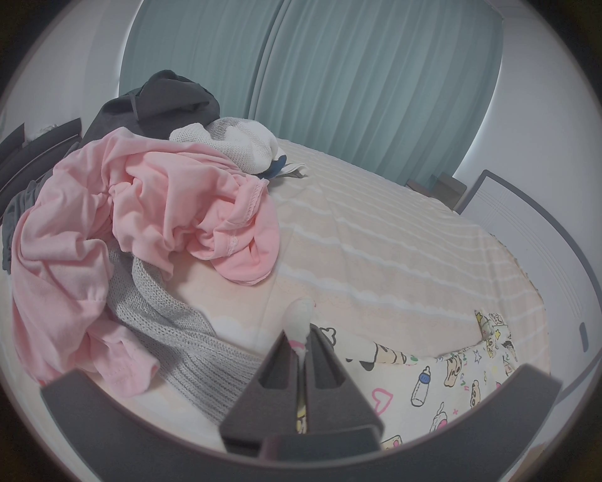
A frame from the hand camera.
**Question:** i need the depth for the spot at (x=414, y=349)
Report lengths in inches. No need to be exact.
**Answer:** Roughly 5in from the viewpoint.

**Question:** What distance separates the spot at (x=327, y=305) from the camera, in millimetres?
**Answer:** It's roughly 159mm from the lens.

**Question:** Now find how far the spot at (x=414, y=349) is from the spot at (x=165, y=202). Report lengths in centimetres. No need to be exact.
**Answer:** Just about 28cm.

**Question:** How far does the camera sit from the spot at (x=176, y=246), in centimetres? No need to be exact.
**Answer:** Roughly 13cm from the viewpoint.

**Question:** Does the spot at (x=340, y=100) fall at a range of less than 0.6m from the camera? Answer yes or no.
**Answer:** no

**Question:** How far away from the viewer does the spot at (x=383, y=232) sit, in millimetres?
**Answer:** Looks like 323mm.

